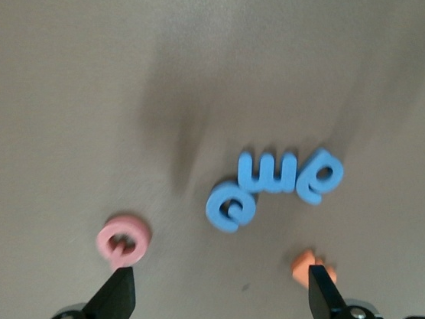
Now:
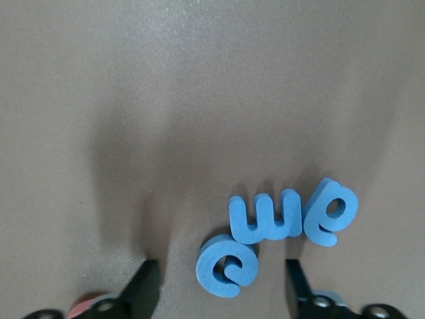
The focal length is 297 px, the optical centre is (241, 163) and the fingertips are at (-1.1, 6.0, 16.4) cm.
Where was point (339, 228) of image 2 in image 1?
[325, 191]
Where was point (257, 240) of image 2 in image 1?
[257, 190]
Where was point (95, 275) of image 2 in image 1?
[128, 198]
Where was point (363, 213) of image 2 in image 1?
[347, 181]
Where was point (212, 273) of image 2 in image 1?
[218, 211]
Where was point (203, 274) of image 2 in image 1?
[211, 210]
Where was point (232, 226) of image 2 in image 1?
[239, 175]
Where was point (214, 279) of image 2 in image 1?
[219, 216]
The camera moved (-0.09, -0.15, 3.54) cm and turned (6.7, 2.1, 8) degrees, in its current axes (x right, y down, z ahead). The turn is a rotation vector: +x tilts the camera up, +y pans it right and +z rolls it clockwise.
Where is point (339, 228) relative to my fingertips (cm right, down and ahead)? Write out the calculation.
Same point in image 1: (325, 191)
Lens distortion: small
Without the rotation = (325, 191) rotated by (-6.7, -2.1, -8) degrees = (320, 215)
Disparity in x = 320 - 339 = -19 px
Pixels from centre = 320 - 241 = 79 px
Depth = (focal length * move right - pixels from centre * move ahead) / disparity = (297 * (-0.09) - 79 * 3.54) / (-19) = (-26.73 - 279.66) / (-19) = -306.39 / (-19) = 16.1 cm
Right of the camera = (x - centre x) * depth / focal length = (339 - 241) * 16.1 / 297 = 5.3 cm
Down from the camera = (y - centre y) * depth / focal length = (228 - 163) * 16.1 / 297 = 3.5 cm
From the fingertips = (right, down, depth) - fingertips = (5.3, 3.5, 16.1) - (-1.1, 6.0, 16.4) = (6.4, -2.5, -0.3) cm
Between the fingers? no
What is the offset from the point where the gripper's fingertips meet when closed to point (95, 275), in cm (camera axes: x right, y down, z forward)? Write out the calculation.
Same point in image 1: (128, 198)
Lens distortion: small
Without the rotation = (128, 198) rotated by (-6.7, -2.1, -8) degrees = (121, 252)
Disparity in x = 121 - 95 = 26 px
Pixels from centre = 121 - 241 = -120 px
Depth = (focal length * move right - pixels from centre * move ahead) / disparity = (297 * (-0.09) - (-120) * 3.54) / 26 = (-26.73 - (-424.8)) / 26 = 398.07 / 26 = 15.3 cm
Right of the camera = (x - centre x) * depth / focal length = (95 - 241) * 15.3 / 297 = -7.5 cm
Down from the camera = (y - centre y) * depth / focal length = (275 - 163) * 15.3 / 297 = 5.8 cm
From the fingertips = (right, down, depth) - fingertips = (-7.5, 5.8, 15.3) - (-1.1, 6.0, 16.4) = (-6.4, -0.2, -1.1) cm
Between the fingers? no
